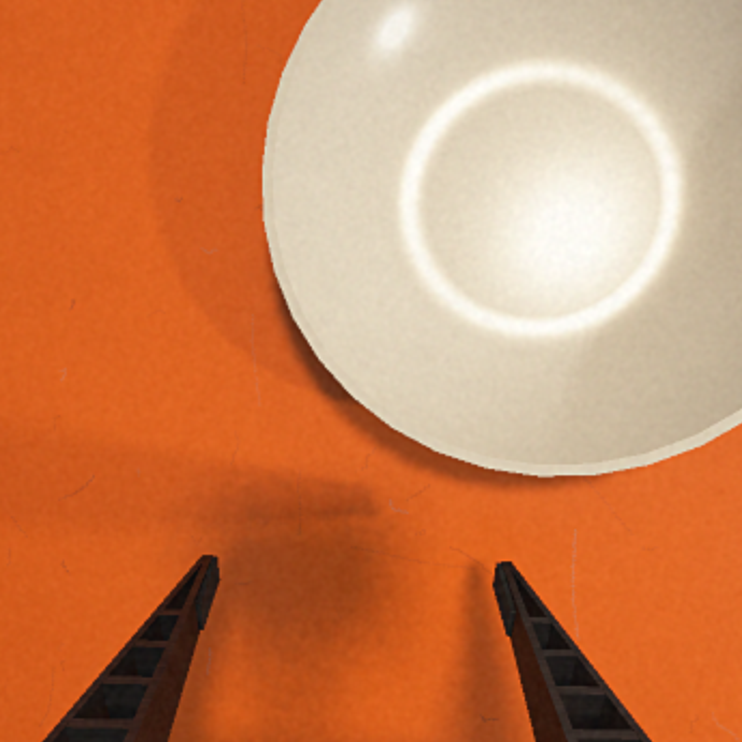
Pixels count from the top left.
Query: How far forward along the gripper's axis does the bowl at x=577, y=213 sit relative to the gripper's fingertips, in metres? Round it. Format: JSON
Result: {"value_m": 0.06}
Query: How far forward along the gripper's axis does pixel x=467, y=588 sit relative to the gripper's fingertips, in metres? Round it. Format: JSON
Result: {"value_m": 0.02}
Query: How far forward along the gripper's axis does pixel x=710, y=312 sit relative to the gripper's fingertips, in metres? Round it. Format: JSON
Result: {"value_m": 0.04}
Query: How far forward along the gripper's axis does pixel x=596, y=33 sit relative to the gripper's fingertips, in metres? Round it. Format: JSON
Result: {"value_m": 0.08}
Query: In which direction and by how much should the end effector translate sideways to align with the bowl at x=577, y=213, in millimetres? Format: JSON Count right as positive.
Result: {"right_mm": 66}
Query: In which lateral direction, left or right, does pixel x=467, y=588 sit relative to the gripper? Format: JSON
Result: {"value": "right"}
